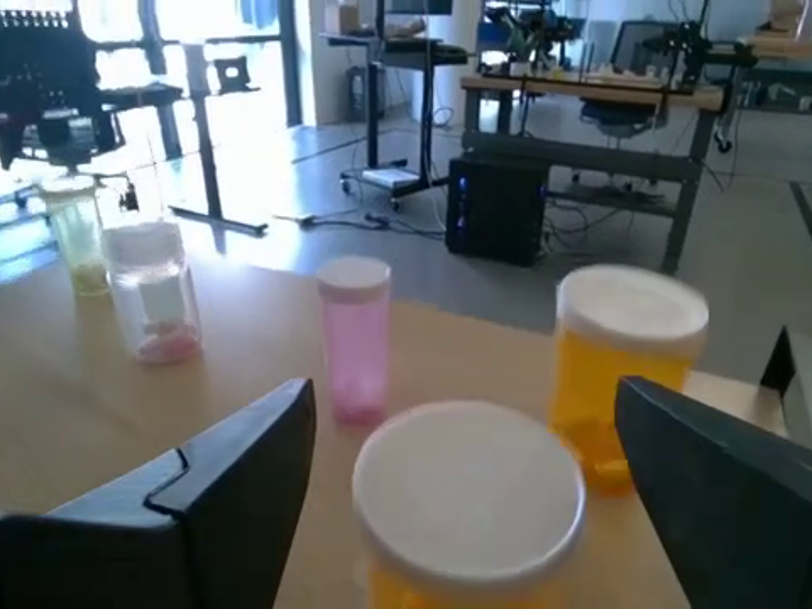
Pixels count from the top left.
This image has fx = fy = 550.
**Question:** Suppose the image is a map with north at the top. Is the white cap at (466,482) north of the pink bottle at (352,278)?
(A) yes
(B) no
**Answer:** B

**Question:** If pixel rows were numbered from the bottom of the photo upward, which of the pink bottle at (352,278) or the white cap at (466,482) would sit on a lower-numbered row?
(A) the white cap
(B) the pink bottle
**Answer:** A

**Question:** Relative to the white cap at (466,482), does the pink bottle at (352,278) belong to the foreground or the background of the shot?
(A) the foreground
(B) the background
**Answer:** B

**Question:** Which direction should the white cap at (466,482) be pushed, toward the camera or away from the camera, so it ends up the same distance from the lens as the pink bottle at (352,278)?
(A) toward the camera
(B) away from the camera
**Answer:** B

